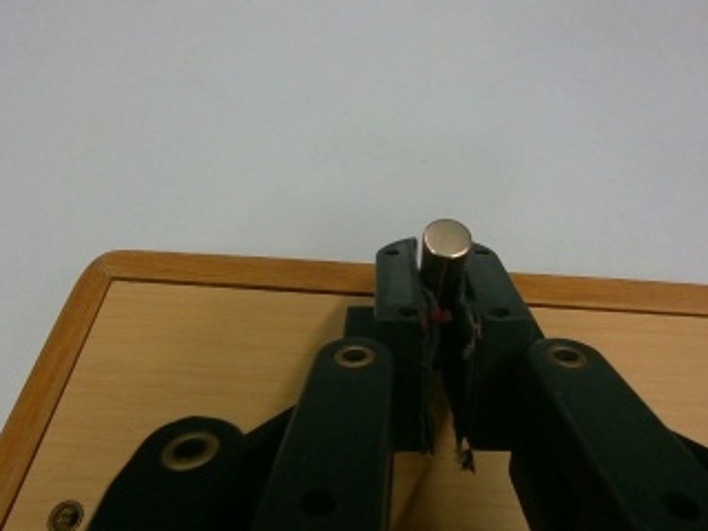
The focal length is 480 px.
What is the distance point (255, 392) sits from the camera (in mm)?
98

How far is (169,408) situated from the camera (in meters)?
0.097

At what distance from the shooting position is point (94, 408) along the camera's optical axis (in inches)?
3.83

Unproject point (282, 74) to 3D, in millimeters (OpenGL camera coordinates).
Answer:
(-30, 80, -203)

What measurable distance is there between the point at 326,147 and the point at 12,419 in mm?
121

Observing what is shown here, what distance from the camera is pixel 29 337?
14.1 centimetres

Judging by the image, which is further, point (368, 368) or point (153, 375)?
point (153, 375)

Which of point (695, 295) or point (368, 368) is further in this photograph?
point (695, 295)

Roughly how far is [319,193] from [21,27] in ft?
0.584

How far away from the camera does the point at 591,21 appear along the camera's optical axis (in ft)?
0.710

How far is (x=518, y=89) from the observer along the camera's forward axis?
19.1 centimetres

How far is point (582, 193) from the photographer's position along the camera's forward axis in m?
0.159

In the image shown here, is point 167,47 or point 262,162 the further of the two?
point 167,47

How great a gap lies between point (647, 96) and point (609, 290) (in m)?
0.128

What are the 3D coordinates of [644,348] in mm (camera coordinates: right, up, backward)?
(60, -17, -95)

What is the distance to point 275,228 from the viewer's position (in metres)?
0.157

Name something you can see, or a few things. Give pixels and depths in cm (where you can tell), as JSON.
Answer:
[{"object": "small metal cylinder", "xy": [445, 253], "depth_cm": 8.2}, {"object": "small brass fitting", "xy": [63, 516]}, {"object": "wooden board", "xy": [209, 337], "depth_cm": 10.3}]

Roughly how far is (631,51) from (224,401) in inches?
8.59
